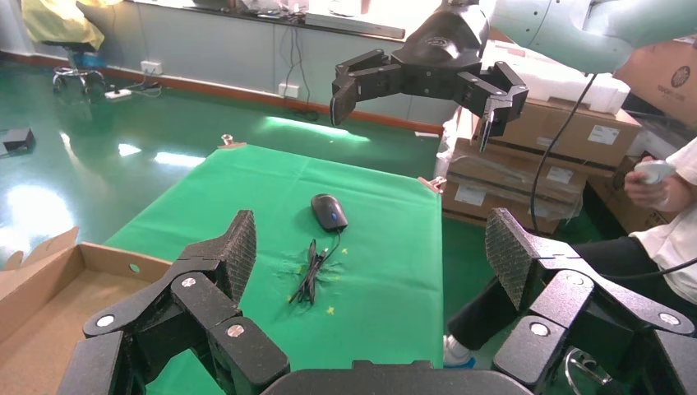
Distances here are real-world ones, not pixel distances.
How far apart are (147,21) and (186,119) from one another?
930mm

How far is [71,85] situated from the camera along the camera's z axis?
9.619ft

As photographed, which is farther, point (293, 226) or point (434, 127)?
point (434, 127)

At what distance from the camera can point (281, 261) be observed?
63.1 centimetres

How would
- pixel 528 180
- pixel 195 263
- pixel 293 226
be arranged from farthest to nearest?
pixel 528 180, pixel 293 226, pixel 195 263

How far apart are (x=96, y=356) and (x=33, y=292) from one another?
0.577m

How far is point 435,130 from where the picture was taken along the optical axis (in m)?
2.894

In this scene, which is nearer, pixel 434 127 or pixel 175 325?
pixel 175 325

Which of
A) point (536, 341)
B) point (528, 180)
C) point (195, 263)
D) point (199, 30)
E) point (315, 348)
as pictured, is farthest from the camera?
point (199, 30)

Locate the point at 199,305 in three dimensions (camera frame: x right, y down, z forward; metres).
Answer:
(-0.039, 0.027, 0.094)

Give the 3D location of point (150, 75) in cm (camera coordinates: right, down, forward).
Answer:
(-171.9, -109.6, 307.4)

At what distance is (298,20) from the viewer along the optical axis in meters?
2.571

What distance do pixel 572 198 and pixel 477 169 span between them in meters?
0.474

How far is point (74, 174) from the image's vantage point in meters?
2.010

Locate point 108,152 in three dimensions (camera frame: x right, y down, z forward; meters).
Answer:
(-1.511, -0.309, 2.228)

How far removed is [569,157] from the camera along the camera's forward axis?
64.41 inches

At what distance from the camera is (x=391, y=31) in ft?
8.224

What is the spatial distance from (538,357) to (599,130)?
1.831 m

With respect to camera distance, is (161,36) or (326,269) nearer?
(326,269)

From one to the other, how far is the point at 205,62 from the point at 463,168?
7.636 feet

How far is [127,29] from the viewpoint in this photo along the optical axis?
2.926m

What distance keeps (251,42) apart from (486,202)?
84.42 inches

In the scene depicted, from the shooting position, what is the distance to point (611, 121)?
59.37 inches
